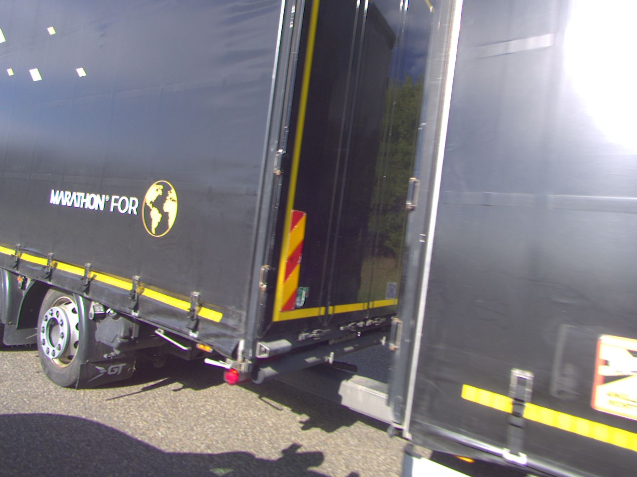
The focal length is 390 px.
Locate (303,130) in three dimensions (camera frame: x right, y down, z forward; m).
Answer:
(-0.08, -0.53, 2.03)

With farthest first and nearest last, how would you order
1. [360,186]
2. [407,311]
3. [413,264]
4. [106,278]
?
[407,311] → [106,278] → [360,186] → [413,264]

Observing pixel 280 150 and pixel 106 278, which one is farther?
pixel 106 278

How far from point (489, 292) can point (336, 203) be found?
122 cm

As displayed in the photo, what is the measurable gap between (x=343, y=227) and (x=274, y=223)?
0.62m

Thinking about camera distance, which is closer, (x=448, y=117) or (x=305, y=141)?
(x=448, y=117)

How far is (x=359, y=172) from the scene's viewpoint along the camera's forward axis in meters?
2.42

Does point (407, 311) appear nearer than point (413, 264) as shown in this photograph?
No

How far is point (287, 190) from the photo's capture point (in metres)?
2.00

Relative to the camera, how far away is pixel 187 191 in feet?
7.99

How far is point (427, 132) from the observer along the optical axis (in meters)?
1.60

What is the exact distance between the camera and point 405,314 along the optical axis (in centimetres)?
371

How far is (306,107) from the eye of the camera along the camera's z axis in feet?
6.75

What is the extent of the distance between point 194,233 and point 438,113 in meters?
1.59

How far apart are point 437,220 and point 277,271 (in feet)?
2.79

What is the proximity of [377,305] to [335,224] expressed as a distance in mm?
1143

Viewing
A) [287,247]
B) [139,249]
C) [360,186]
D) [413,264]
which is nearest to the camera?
[413,264]

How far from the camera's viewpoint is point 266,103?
7.22 feet

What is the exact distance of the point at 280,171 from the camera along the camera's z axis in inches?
82.8

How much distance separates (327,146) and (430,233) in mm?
884

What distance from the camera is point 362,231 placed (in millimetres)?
2737

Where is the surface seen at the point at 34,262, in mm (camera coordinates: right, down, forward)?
(-2473, 209, 3585)

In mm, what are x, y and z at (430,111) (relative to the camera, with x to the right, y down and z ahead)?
(458, -498, 1593)
